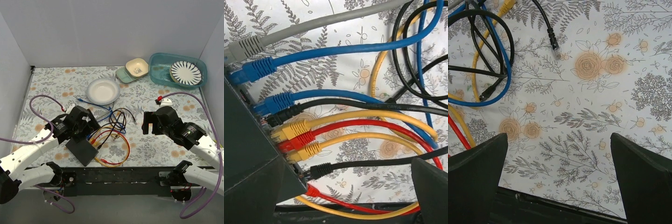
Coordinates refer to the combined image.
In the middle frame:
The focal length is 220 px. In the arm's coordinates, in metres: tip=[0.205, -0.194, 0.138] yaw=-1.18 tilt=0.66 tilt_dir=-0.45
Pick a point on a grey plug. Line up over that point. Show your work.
Grey plug: at (241, 47)
Spot straight below the gripper: (313, 129)
Gap right in the image ≈ -0.046 m
Gap up in the image ≈ 0.070 m
Image right, in the arm's axes = (cos(yaw), sin(yaw)) = (cos(-1.18), sin(-1.18)) = (0.381, -0.925)
Image up, in the arm's axes = (-sin(yaw), cos(yaw)) = (0.925, 0.381)
Move = gap right × image right + gap up × image up = -0.046 × (0.381, -0.925) + 0.070 × (0.925, 0.381) = (0.047, 0.069) m
Target = tip + move = (0.205, -0.194) + (0.047, 0.069) = (0.252, -0.125) m
Distance to move = √(0.047² + 0.069²) = 0.083 m
Lined up to begin with (within 0.02 m)? 0.083 ≥ 0.02, so no
